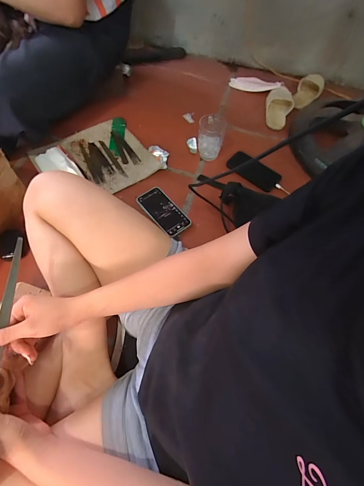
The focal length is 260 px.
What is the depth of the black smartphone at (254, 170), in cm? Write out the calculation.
Edge pixels: (229, 158), (275, 186)
Physical size across the view ~ 16.8 cm
Size in the image = sqrt((275 - 229)**2 + (186 - 158)**2) = 54 px
Depth = focal length * physical size / size in the image = 260 * 16.8 / 54 = 80.9 cm
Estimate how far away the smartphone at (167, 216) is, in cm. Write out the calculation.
Edge pixels: (145, 192), (182, 231)
Physical size across the view ~ 14.6 cm
Size in the image = sqrt((182 - 145)**2 + (231 - 192)**2) = 54 px
Depth = focal length * physical size / size in the image = 260 * 14.6 / 54 = 70.3 cm
